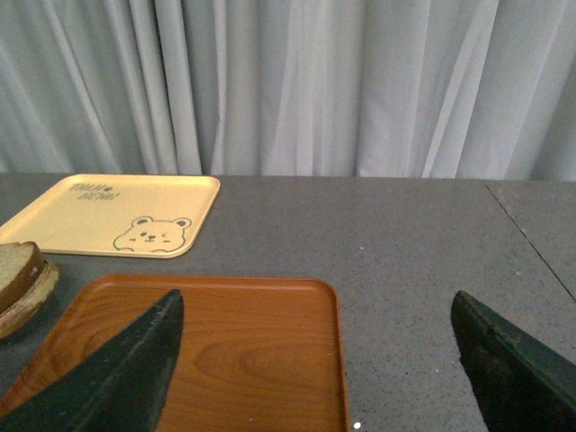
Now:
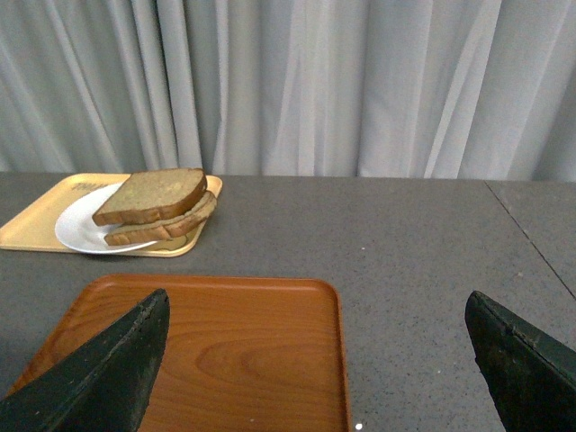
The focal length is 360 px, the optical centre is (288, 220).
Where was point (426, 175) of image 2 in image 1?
[424, 174]
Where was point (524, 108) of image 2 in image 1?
[521, 108]
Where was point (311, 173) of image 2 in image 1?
[310, 173]
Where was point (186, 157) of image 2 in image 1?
[185, 158]
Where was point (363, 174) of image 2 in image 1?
[361, 173]
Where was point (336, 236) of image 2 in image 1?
[334, 236]
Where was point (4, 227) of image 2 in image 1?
[2, 227]
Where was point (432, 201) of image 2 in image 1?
[430, 200]
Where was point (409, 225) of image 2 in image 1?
[408, 225]
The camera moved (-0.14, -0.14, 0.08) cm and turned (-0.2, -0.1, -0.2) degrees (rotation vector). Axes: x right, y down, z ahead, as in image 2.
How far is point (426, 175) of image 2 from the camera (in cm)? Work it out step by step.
Match in image 1: (424, 174)
Lens distortion: small
Without the rotation = (424, 174) rotated by (0.2, 0.1, 0.2) degrees = (425, 173)
Shift in y = 173 - 175 = -2 px, too small to triangulate
Depth by eye: about 67.4 cm
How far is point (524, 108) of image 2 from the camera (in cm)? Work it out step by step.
Match in image 1: (521, 108)
Lens distortion: small
Without the rotation = (521, 108) rotated by (0.2, 0.1, 0.2) degrees = (523, 107)
Shift in x = 523 - 524 = -1 px, too small to triangulate
Depth by eye: about 58.0 cm
